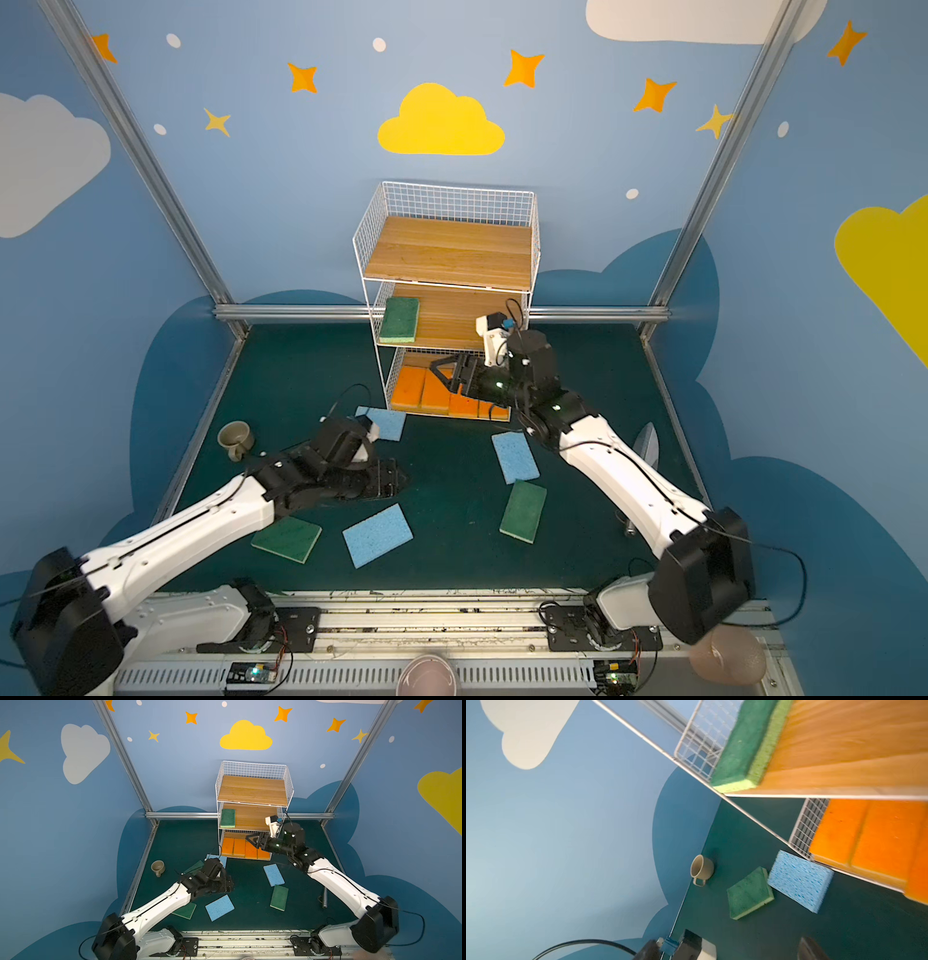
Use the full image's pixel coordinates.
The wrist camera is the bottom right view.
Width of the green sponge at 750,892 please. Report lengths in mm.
78
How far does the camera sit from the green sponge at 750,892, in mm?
473
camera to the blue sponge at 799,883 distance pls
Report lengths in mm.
393
